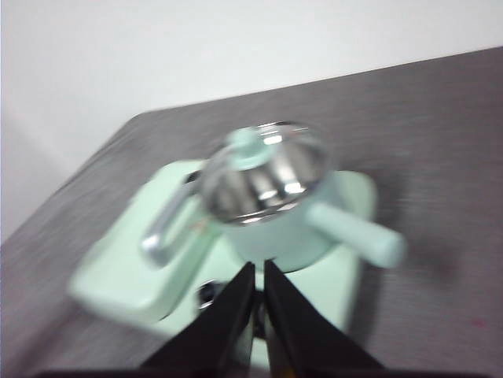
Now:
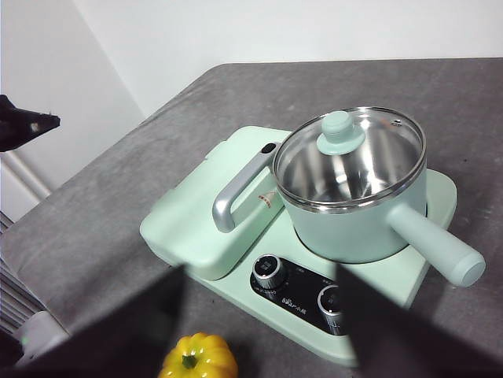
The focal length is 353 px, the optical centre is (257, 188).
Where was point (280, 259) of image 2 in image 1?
[219, 284]
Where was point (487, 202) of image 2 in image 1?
[400, 191]
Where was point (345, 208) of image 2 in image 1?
[270, 215]
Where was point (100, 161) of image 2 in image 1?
[22, 230]
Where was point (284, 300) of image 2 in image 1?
hidden
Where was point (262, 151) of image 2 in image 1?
[185, 182]
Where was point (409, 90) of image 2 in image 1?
[318, 108]
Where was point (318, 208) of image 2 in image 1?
[245, 222]
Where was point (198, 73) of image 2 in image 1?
[119, 125]
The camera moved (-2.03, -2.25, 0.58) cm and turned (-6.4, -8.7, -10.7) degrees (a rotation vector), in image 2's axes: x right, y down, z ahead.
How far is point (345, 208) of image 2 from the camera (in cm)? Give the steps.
Match in image 1: (270, 215)
Lens distortion: small
Without the rotation = (270, 215) rotated by (6.4, 8.7, 10.7) degrees = (322, 183)
Parallax in y = 183 - 208 = -25 px
Pixels from centre = 183 - 188 = -5 px
Depth = (focal length * move down - pixels from centre * move ahead) / parallax = (353 * (-2.25) - (-5) * 0.58) / (-25) = (-794.25 - (-2.9)) / (-25) = -791.35 / (-25) = 31.7 cm
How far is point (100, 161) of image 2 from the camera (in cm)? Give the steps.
Match in image 1: (22, 230)
Lens distortion: small
Without the rotation = (22, 230) rotated by (6.4, 8.7, 10.7) degrees = (93, 153)
Parallax in y = 153 - 161 = -8 px, too small to triangulate
Depth ≈ 87.6 cm
